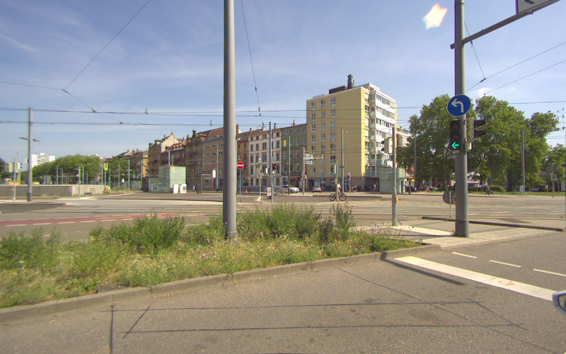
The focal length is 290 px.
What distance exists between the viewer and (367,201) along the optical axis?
22451 mm

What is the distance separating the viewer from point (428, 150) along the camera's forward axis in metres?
70.2

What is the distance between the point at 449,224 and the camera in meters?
10.1

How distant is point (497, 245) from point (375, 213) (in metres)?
7.24

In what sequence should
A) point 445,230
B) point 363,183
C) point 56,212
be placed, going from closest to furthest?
point 445,230 < point 56,212 < point 363,183

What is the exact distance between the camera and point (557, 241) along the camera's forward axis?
734 cm

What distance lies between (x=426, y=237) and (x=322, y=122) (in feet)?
220

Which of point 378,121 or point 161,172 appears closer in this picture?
point 161,172

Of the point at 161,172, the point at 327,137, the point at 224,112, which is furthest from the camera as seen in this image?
the point at 327,137

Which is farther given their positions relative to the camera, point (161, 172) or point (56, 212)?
point (161, 172)

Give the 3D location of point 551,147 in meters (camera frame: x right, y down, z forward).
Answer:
(56.38, -6.48, 61.53)

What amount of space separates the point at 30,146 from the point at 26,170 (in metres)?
1.90

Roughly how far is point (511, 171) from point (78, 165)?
81521 millimetres

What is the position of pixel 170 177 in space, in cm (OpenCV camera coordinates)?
(-1828, -21, 4641)

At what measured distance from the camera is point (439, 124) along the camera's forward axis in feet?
198

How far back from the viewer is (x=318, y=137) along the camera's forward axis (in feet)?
240

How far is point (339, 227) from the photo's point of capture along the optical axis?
7522 millimetres

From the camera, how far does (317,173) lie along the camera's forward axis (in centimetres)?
7337

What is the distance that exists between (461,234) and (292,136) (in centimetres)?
7200

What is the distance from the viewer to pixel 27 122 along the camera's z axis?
22993 mm

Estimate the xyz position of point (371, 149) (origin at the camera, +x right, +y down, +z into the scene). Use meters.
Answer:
(20.38, -6.66, 68.26)

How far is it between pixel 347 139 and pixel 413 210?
53435 mm

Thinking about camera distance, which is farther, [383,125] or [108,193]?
[383,125]
